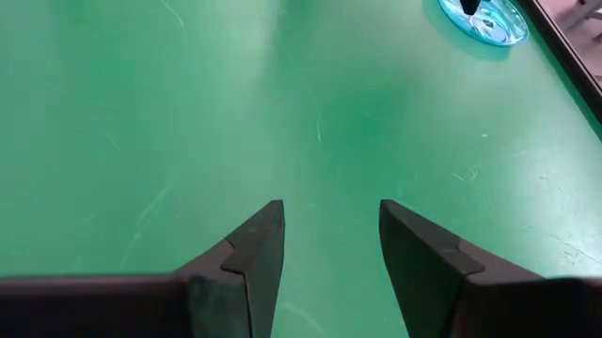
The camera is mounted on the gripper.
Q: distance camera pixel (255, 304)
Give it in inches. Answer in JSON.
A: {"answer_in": 2.7}
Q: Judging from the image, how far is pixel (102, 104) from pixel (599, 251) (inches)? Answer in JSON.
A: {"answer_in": 17.8}
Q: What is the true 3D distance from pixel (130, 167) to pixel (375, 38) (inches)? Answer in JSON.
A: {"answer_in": 11.4}
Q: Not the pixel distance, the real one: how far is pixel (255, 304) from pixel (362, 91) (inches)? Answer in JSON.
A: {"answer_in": 10.4}
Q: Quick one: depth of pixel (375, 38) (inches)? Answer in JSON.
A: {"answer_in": 13.7}
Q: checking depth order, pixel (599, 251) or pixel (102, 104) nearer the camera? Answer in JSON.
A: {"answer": "pixel (102, 104)"}
